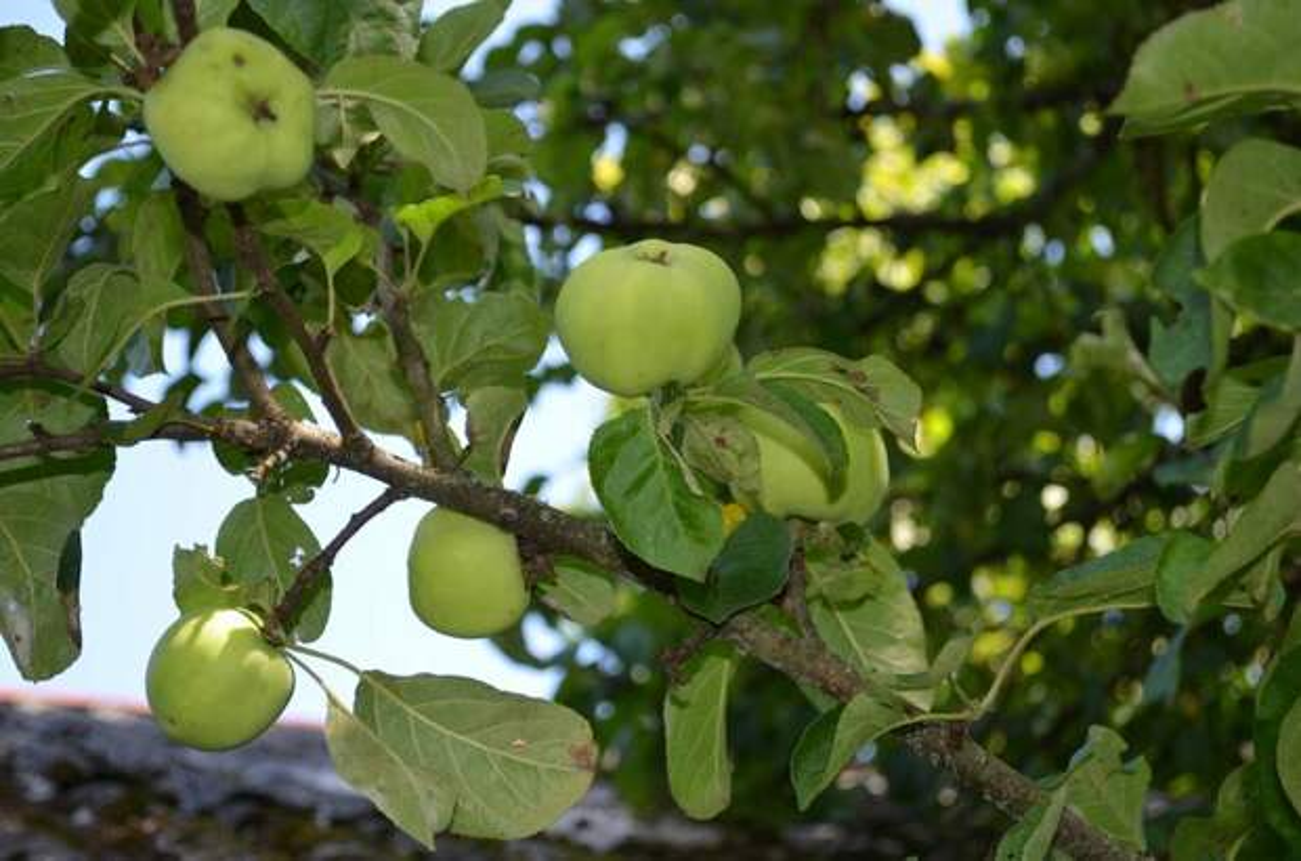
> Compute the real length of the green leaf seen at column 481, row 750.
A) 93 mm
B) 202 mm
A)
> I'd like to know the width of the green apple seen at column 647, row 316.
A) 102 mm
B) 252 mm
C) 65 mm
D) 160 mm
C)
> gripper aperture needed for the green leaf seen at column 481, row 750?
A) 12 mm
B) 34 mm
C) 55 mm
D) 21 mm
C)
